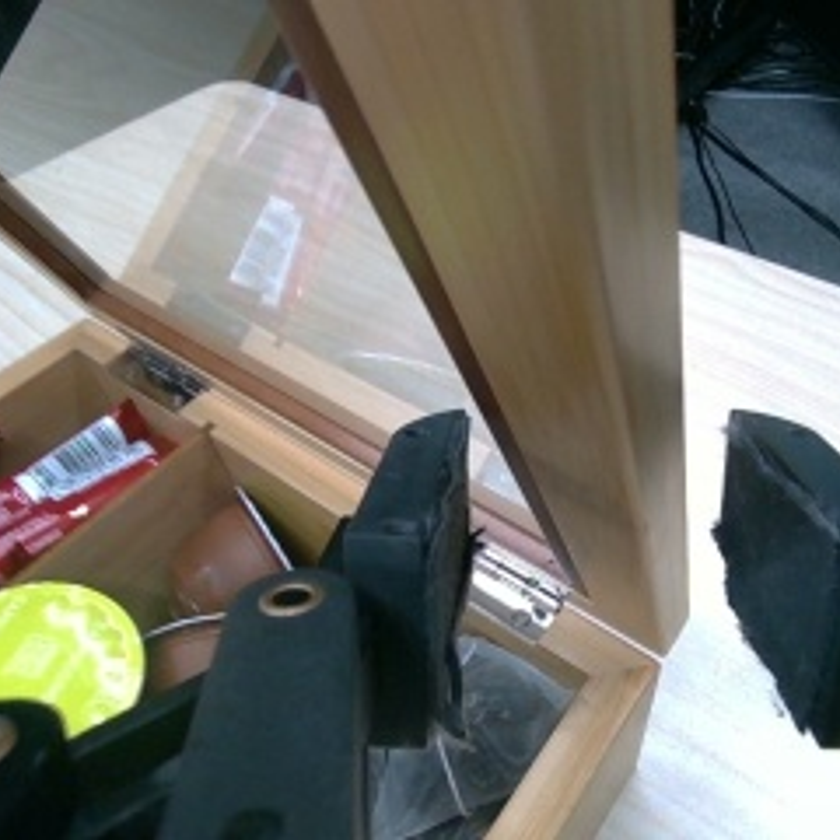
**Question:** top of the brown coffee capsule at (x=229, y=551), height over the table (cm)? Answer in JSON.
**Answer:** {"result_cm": 6.0}

